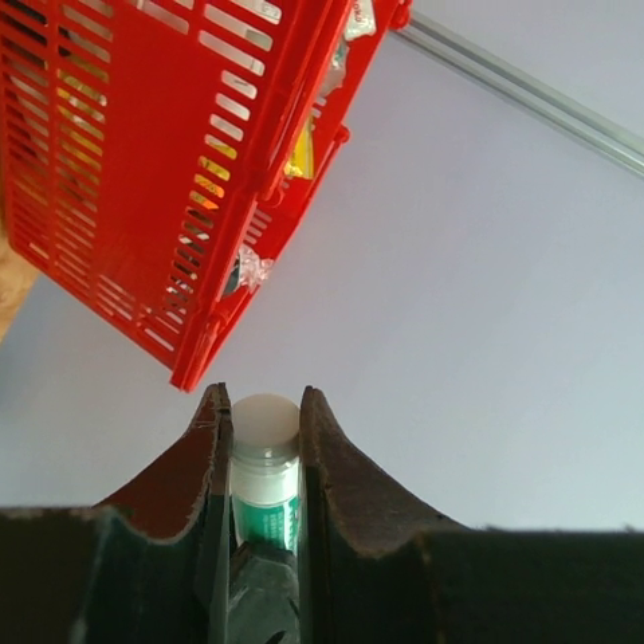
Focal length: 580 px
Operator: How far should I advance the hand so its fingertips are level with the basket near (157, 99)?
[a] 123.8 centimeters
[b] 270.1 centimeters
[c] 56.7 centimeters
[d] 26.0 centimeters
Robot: [d]
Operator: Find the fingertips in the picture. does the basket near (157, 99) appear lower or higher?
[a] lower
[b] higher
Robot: [b]
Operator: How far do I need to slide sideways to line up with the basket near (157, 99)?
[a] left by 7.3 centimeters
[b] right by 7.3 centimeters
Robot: [a]
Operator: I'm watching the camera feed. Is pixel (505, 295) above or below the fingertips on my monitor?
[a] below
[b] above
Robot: [b]
